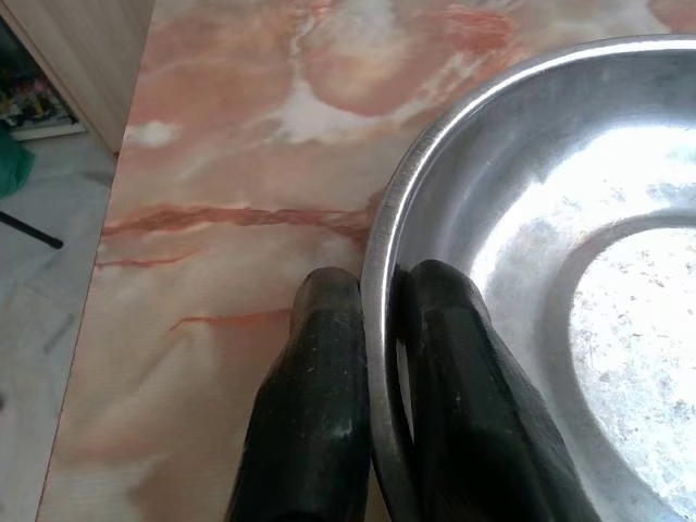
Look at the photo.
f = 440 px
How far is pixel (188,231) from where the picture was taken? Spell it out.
Fifteen centimetres
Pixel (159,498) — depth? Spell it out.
Ten centimetres
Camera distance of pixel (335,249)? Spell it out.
Fourteen centimetres
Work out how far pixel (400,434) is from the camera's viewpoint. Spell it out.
Seven centimetres
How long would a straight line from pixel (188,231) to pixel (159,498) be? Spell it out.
Eight centimetres
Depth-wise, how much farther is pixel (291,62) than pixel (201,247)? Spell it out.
Six centimetres
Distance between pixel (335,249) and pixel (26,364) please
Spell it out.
One hundred eight centimetres
